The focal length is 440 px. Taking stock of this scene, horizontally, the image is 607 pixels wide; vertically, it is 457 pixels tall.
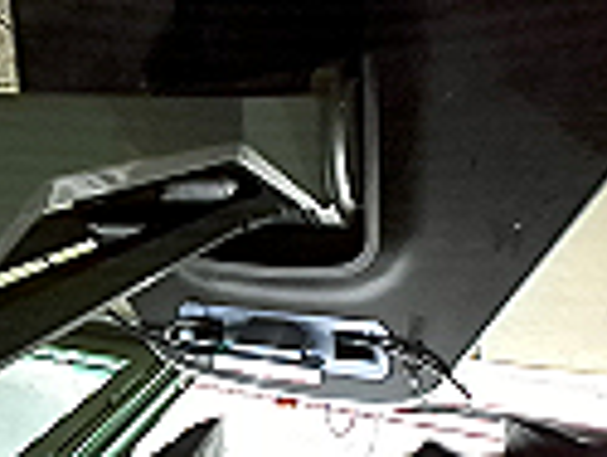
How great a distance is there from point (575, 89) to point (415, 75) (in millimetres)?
115

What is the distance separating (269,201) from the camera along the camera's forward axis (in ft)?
0.90

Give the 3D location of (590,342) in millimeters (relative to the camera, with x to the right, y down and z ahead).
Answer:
(426, 170, 649)

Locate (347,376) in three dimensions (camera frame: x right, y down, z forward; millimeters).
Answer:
(43, 146, 431)

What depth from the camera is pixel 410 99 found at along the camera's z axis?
35.2 centimetres

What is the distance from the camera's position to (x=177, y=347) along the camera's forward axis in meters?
0.50

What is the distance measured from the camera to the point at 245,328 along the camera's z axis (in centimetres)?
47.0

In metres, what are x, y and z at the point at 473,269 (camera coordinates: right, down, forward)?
(0.138, 0.034, 0.355)

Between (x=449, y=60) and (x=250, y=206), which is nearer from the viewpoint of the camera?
(x=250, y=206)

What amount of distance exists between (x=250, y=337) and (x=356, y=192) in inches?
8.45

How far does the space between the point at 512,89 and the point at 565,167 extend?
71mm

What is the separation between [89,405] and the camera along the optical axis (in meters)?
0.91

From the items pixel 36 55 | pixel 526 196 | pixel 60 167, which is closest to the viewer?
pixel 60 167

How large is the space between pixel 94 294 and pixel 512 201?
0.986 feet

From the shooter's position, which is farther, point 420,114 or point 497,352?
point 497,352

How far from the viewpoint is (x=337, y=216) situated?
0.33 metres

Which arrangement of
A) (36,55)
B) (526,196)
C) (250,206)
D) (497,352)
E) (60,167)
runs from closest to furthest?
(60,167)
(250,206)
(526,196)
(36,55)
(497,352)

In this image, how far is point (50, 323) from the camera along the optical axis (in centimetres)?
14.8

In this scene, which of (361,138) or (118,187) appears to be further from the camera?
(361,138)

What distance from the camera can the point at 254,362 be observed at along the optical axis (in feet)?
1.50

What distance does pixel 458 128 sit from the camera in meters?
0.34

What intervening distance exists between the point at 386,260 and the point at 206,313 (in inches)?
8.62

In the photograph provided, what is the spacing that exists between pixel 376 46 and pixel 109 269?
0.28 m
